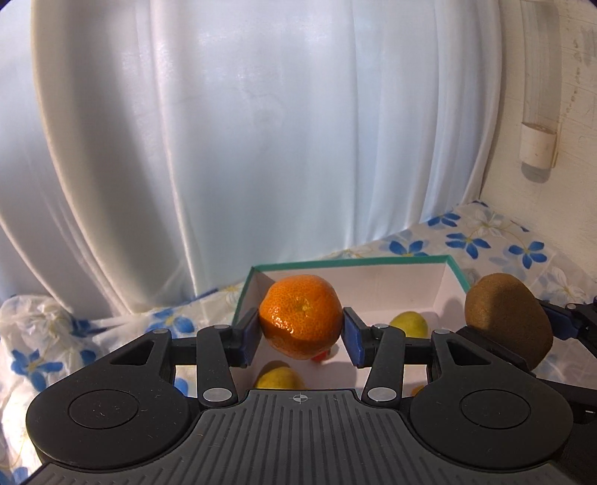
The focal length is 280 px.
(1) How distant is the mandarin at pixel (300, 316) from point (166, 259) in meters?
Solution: Roughly 0.369 m
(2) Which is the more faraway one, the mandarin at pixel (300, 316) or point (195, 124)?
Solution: Point (195, 124)
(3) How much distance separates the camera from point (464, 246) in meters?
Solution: Roughly 0.524 m
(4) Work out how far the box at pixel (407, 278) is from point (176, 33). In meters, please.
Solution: Roughly 0.451 m
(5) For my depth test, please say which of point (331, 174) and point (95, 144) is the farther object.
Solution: Point (331, 174)
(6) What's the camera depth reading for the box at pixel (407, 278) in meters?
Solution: Roughly 0.383 m
